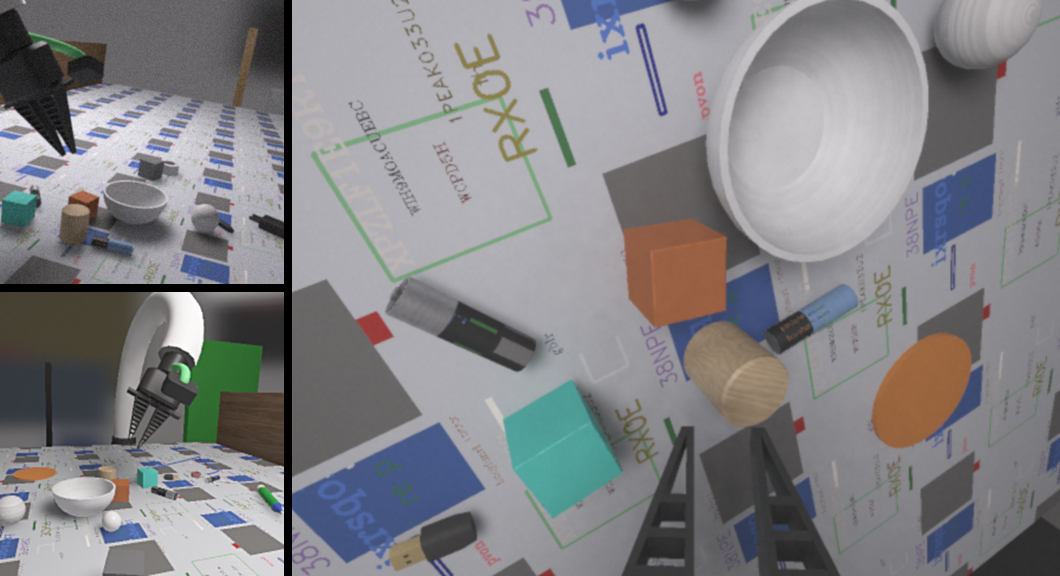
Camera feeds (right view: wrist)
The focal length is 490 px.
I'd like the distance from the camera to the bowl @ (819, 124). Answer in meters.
about 0.212 meters
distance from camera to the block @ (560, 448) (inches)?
about 7.2 inches
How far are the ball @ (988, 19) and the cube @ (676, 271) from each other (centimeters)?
about 16.3 centimeters
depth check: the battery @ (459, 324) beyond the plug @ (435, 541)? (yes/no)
no
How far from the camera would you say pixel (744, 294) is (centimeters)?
about 23.4 centimeters
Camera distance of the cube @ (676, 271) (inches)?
about 7.0 inches
